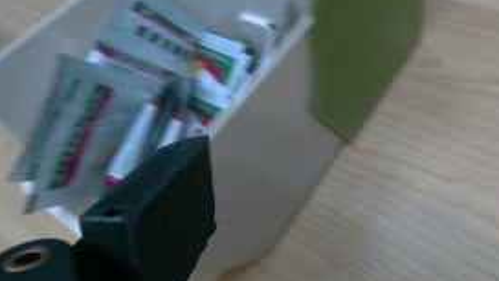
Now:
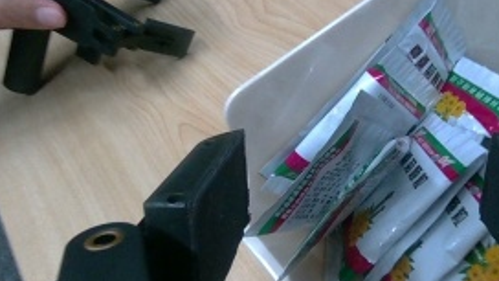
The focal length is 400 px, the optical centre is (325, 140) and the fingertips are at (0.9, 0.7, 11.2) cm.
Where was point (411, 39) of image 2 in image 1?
[132, 21]
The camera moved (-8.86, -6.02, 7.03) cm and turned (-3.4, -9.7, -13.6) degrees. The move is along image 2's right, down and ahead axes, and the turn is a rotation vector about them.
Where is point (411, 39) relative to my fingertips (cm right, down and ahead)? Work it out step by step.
Match in image 1: (132, 21)
Lens distortion: small
Without the rotation = (132, 21) rotated by (3.4, 9.7, 13.6) degrees = (240, -31)
Disparity in x = 240 - 411 = -171 px
Pixels from centre = 240 - 325 = -85 px
Depth = (focal length * move right - pixels from centre * move ahead) / disparity = (400 * (-8.86) - (-85) * 7.03) / (-171) = (-3544 - (-597.55)) / (-171) = -2946.45 / (-171) = 17.2 cm
Right of the camera = (x - centre x) * depth / focal length = (411 - 325) * 17.2 / 400 = 3.7 cm
Down from the camera = (y - centre y) * depth / focal length = (39 - 140) * 17.2 / 400 = -4.3 cm
From the fingertips = (right, down, depth) - fingertips = (3.7, -4.3, 17.2) - (0.9, 0.7, 11.2) = (2.8, -5.0, 6.0) cm
Between the fingers? no
